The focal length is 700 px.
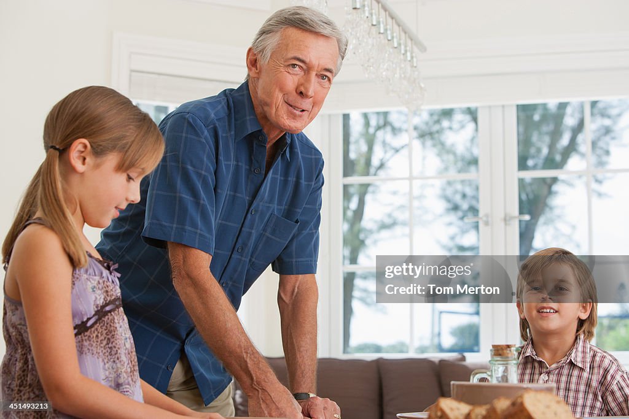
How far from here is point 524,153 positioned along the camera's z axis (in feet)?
13.0

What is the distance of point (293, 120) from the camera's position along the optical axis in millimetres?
1545

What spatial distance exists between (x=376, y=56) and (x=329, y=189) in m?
1.31

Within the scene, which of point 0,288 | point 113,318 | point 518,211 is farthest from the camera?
point 518,211

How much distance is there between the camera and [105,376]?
1011 millimetres

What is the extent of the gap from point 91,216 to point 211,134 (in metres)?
0.45

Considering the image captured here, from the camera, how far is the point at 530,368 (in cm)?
198

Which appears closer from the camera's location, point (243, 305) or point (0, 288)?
point (0, 288)

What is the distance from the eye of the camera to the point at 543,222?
153 inches

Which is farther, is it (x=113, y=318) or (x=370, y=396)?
(x=370, y=396)

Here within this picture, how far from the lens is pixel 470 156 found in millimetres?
4031

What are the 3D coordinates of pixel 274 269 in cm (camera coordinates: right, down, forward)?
(-10, 15, 177)

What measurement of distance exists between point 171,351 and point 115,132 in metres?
0.57

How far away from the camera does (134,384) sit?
106 centimetres

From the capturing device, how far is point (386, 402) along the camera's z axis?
3.69 meters

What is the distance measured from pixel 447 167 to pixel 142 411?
334cm

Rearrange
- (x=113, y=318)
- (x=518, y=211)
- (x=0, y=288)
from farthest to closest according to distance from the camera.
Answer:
1. (x=518, y=211)
2. (x=0, y=288)
3. (x=113, y=318)

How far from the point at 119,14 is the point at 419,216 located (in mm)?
2012

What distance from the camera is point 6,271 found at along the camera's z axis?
104 cm

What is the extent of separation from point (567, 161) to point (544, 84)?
44cm

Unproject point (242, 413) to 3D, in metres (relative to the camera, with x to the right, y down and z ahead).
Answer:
(-0.36, 1.04, 3.57)

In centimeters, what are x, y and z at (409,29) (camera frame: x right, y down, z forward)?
(42, -80, 311)
